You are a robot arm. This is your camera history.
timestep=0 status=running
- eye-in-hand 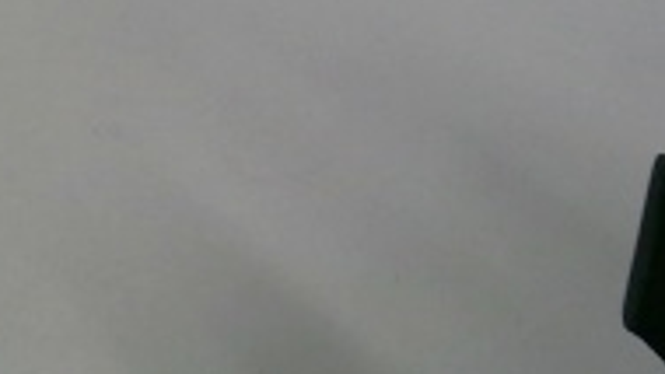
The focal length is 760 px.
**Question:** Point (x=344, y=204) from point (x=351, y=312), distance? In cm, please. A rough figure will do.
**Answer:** 3cm.

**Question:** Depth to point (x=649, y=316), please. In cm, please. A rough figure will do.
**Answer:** 10cm.

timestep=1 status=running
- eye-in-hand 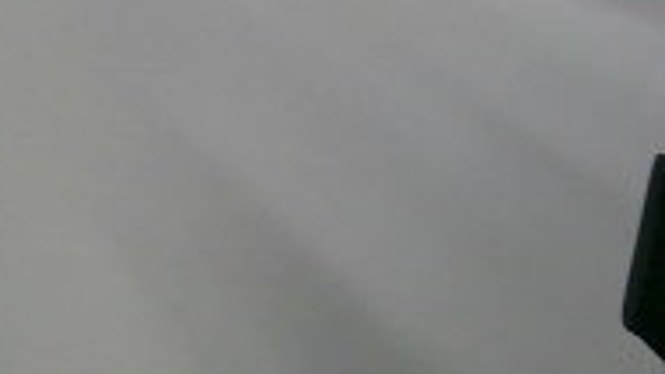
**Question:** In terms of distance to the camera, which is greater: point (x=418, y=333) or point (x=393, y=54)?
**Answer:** Point (x=393, y=54).

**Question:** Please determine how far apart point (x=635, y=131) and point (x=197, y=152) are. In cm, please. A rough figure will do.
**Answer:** 12cm.

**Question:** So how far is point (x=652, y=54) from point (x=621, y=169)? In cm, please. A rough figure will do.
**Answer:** 4cm.

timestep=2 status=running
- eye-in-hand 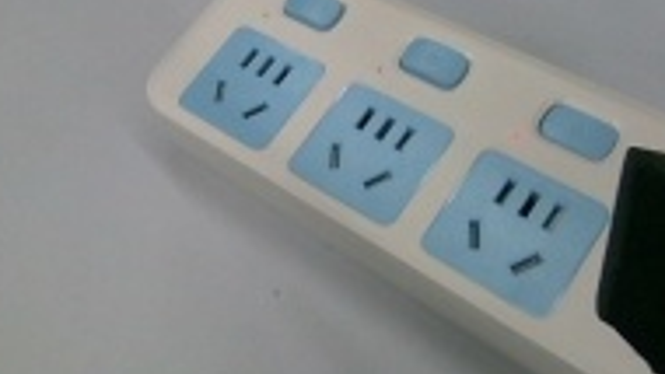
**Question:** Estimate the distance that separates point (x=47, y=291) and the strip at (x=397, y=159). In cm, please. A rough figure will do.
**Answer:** 12cm.

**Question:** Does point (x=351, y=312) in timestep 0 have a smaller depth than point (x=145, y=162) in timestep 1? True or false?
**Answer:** True.

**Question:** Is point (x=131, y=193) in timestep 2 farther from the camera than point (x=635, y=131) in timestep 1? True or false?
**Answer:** True.

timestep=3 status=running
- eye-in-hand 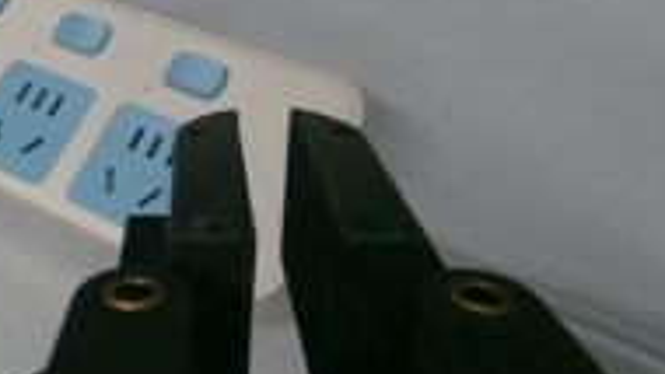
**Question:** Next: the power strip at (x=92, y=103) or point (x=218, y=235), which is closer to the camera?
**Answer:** Point (x=218, y=235).

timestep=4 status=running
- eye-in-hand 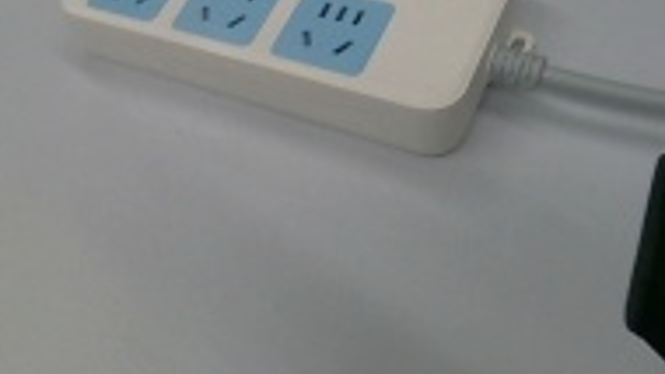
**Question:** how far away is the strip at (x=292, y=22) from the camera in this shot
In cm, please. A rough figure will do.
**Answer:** 27cm.

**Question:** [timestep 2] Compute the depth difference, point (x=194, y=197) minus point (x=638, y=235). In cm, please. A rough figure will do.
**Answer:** 15cm.

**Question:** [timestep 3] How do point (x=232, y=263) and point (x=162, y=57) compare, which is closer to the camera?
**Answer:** Point (x=232, y=263).

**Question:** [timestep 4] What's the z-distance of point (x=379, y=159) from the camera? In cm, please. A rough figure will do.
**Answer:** 27cm.

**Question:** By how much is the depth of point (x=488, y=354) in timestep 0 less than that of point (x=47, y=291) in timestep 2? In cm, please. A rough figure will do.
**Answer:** 5cm.

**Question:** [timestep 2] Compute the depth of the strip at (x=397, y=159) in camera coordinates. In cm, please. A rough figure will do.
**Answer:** 21cm.

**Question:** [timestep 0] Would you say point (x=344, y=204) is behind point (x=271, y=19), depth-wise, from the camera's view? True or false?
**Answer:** False.

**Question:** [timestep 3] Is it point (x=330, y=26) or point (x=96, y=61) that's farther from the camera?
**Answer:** Point (x=330, y=26).

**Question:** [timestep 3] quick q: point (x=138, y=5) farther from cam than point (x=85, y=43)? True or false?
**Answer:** True.

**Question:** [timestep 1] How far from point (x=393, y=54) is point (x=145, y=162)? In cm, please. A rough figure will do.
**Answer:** 8cm.

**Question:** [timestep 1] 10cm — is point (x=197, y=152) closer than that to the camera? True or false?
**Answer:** False.

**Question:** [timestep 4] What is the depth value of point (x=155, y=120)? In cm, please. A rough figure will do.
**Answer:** 29cm.

